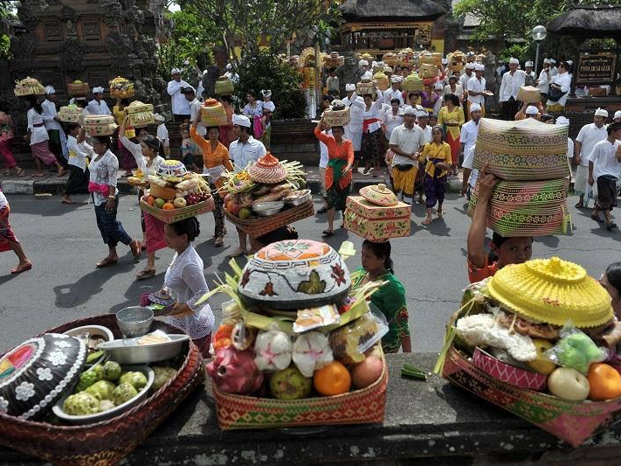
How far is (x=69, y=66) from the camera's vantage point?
47.5ft

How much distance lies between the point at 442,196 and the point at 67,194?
717 centimetres

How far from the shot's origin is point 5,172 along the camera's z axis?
12.4m

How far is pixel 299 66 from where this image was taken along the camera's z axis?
17125 mm

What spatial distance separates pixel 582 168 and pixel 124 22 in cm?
1210

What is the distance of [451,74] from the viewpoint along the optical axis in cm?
1580

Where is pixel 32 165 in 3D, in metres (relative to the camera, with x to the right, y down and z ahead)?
(-6.82, -1.65, 13.03)

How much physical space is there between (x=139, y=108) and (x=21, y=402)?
756 centimetres

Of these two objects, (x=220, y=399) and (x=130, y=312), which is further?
(x=130, y=312)

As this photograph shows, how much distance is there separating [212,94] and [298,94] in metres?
3.99

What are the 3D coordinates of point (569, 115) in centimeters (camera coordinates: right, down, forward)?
(662, -300, 1361)

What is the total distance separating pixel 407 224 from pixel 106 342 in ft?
6.32

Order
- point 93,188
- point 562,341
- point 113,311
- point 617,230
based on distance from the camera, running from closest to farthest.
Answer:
point 562,341 → point 113,311 → point 93,188 → point 617,230

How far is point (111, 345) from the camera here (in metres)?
2.21

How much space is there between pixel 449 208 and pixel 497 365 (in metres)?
8.26

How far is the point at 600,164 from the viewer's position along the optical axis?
887 cm

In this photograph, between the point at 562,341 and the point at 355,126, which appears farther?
the point at 355,126

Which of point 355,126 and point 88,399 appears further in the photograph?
point 355,126

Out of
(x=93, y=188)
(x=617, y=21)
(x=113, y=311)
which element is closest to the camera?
(x=113, y=311)

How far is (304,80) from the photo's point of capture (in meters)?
17.4

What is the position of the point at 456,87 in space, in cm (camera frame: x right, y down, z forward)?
(407, -405, 1484)

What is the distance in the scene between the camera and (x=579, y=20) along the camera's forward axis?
16.1 metres

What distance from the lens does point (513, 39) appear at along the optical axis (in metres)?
29.7
